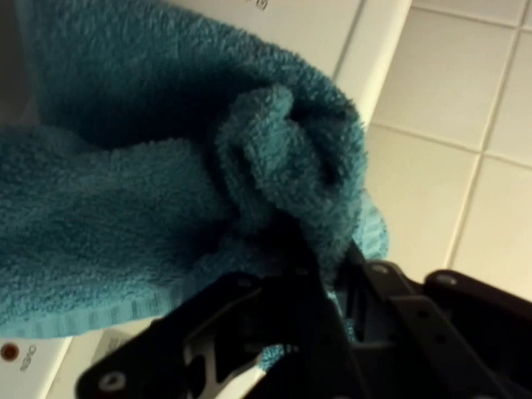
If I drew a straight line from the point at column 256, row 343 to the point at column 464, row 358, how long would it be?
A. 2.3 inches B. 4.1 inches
A
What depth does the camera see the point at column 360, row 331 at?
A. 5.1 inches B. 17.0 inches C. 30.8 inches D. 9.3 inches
A
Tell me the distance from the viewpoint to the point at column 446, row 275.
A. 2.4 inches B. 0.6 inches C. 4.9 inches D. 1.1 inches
C
